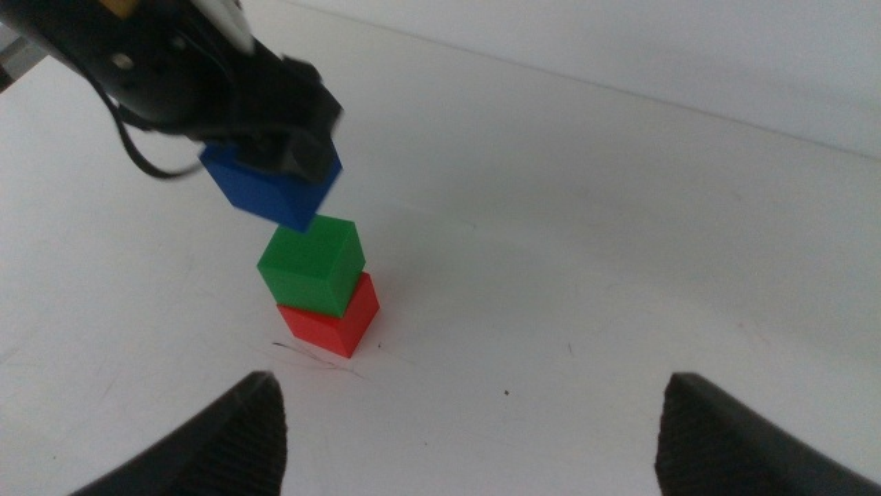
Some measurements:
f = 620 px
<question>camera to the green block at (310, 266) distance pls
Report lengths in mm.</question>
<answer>Approximately 404 millimeters.</answer>
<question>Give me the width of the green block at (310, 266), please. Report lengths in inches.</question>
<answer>I'd say 2.7 inches.</answer>
